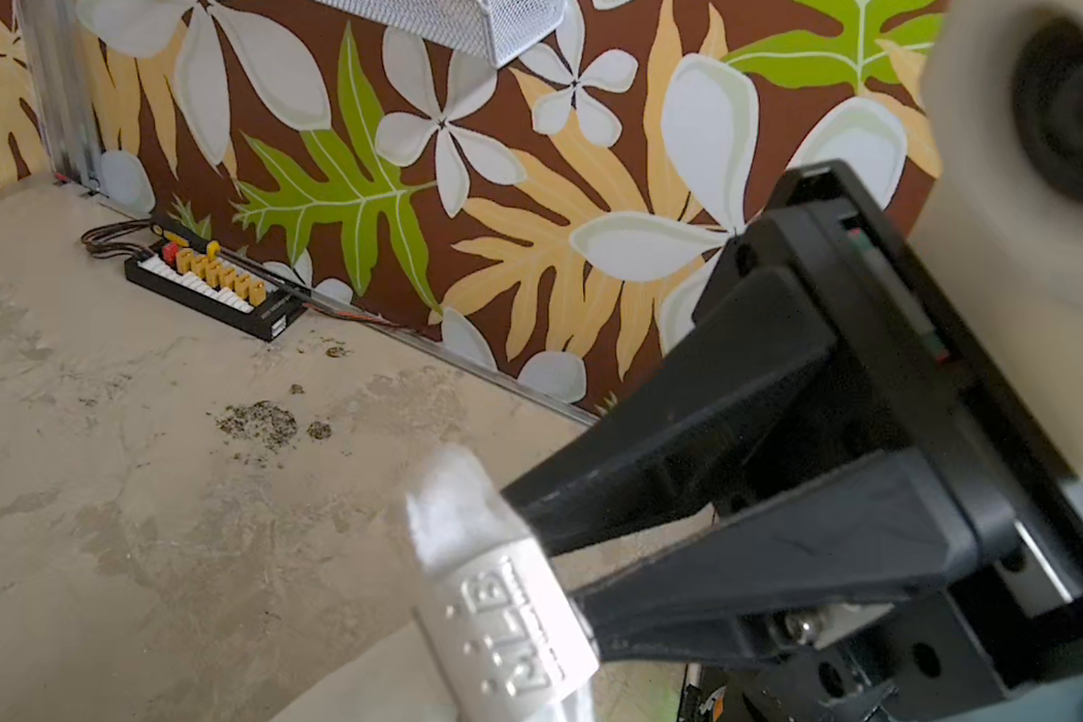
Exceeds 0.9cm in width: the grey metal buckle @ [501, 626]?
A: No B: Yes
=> B
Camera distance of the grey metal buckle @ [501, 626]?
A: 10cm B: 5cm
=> A
